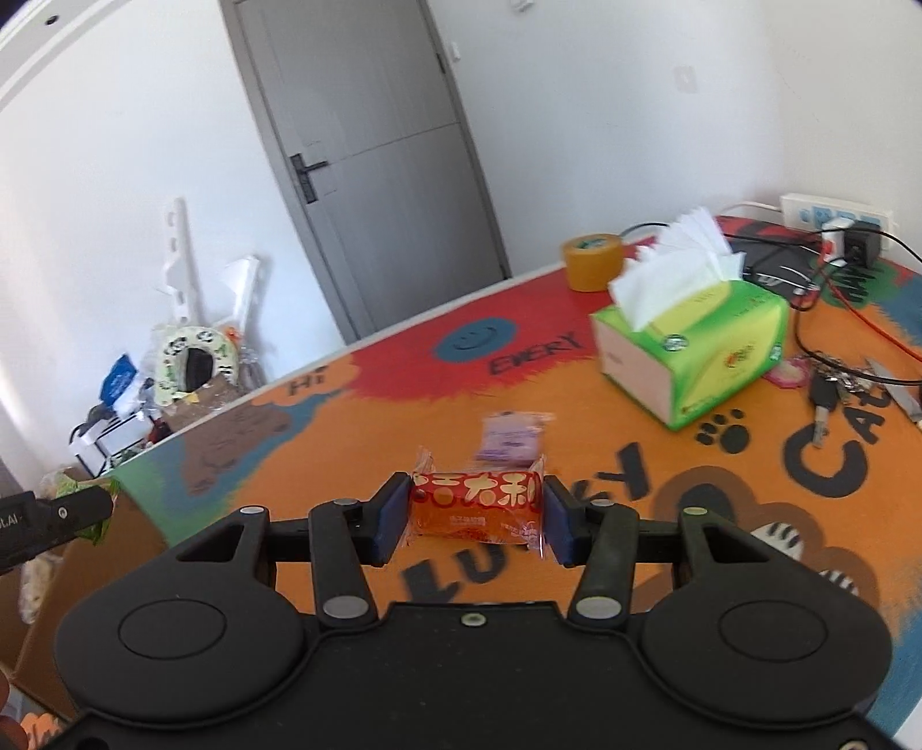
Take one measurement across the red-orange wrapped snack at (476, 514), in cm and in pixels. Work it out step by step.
Physical span ≈ 2.3 cm
Opposite edges: (475, 541), (478, 471)
Span in pixels = sqrt((478 - 475)^2 + (541 - 471)^2) = 70 px
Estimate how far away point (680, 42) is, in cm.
53.2
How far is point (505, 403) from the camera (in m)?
0.36
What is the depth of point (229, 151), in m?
1.42
